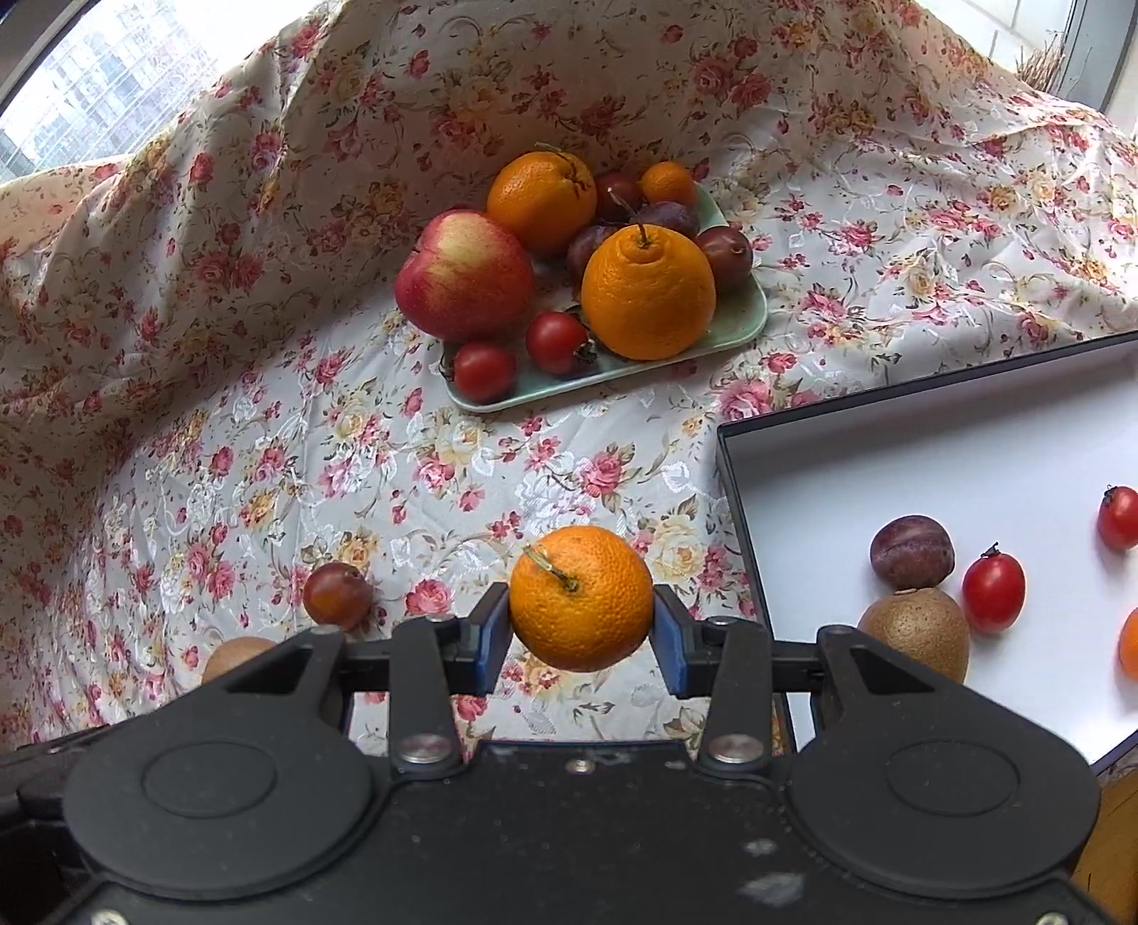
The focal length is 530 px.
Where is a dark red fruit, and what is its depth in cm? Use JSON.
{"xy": [484, 367], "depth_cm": 27.3}
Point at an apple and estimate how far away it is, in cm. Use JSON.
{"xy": [464, 284], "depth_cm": 24.9}
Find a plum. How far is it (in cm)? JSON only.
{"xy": [910, 551], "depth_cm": 19.3}
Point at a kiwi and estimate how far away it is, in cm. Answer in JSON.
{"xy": [922, 624], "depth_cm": 16.9}
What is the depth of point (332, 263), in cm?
32.7
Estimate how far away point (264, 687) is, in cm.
6.7
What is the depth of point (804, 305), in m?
0.275
